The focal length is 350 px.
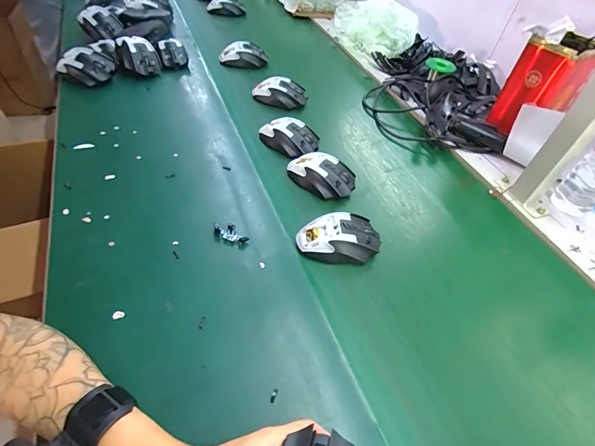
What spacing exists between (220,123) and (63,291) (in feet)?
1.310

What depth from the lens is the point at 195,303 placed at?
414 millimetres

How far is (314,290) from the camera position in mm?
446

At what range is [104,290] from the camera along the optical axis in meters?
0.414

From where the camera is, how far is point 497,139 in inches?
26.98

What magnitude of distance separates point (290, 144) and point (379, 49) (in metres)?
0.504

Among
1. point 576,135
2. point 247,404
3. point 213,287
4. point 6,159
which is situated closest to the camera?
point 247,404

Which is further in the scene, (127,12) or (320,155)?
(127,12)

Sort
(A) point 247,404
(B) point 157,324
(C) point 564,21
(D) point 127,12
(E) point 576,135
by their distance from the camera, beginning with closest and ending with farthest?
(A) point 247,404 → (B) point 157,324 → (E) point 576,135 → (C) point 564,21 → (D) point 127,12

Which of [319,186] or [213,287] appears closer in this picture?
[213,287]

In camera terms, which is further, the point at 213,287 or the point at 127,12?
the point at 127,12

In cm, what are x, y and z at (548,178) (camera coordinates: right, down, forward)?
(40.5, -7.2, 56.4)

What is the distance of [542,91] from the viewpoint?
64.6 cm

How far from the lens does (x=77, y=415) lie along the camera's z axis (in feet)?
0.860

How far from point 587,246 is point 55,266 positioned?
0.769 meters

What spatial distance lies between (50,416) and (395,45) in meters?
1.005

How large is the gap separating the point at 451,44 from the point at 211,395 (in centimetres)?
107.4

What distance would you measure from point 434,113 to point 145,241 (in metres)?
0.602

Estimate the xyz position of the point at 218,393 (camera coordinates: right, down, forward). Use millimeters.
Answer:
(-79, 170, 349)

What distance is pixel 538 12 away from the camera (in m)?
0.772

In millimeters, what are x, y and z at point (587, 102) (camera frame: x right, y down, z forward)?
(399, -166, 482)

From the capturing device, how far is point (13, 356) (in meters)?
0.294

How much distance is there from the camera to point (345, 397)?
0.364 metres
